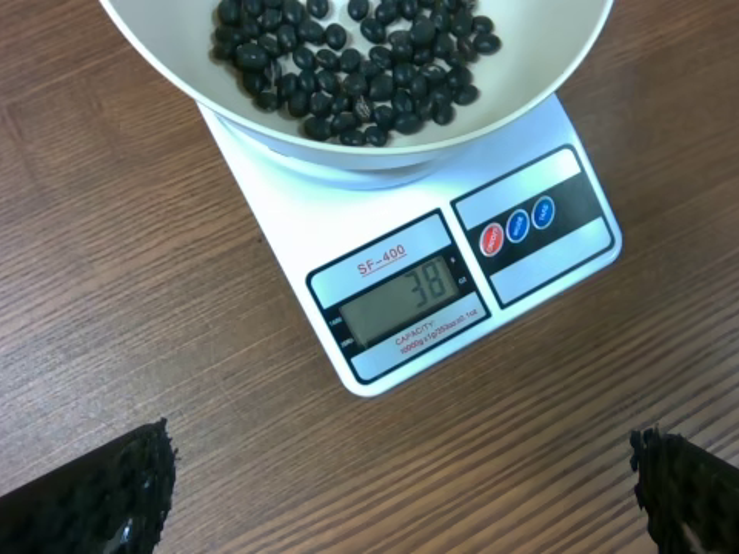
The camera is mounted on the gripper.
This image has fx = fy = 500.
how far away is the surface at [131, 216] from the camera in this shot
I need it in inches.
9.4 inches

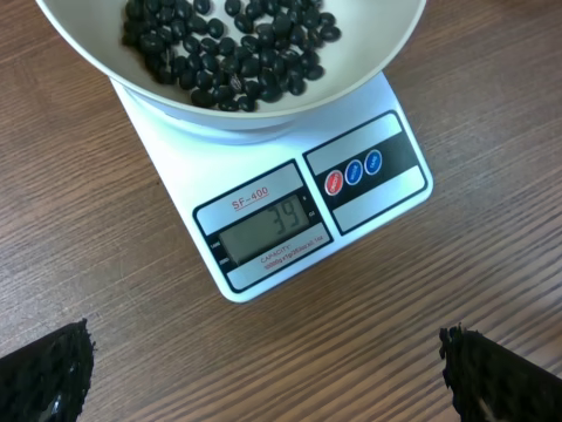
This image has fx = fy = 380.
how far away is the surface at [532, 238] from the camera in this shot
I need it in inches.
10.8 inches

